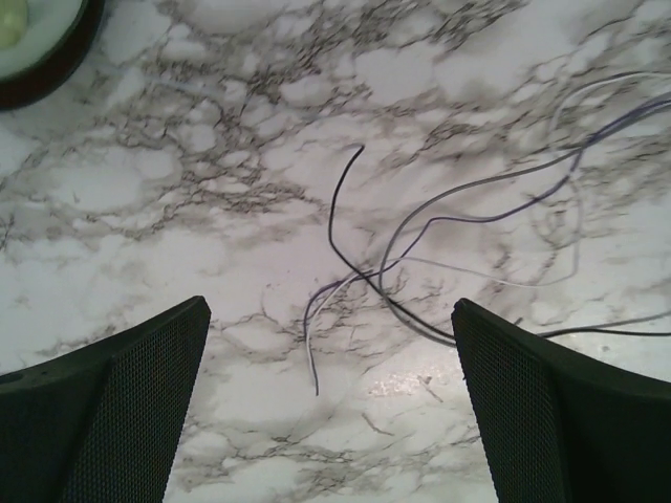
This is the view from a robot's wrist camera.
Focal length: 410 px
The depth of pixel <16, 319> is 36.1 centimetres.
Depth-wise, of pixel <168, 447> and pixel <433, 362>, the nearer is pixel <168, 447>.
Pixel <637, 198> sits 29.3 centimetres from the camera.
